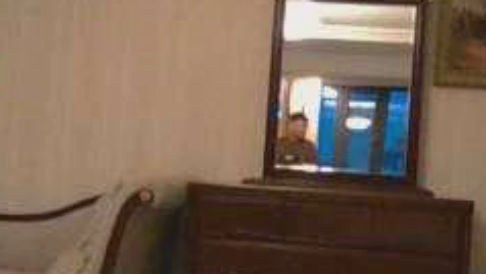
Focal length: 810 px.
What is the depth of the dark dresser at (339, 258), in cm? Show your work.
Real span ≈ 109.2 cm
Edge pixels: (188, 253), (467, 264)
Span in pixels = sqrt((467 - 188)^2 + (264 - 253)^2) = 279 px
Depth = focal length * real span / span in pixels = 810 * 109.2 / 279 = 317.0 cm
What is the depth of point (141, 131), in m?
3.66
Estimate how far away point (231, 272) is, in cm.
316.5
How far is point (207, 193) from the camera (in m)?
3.17
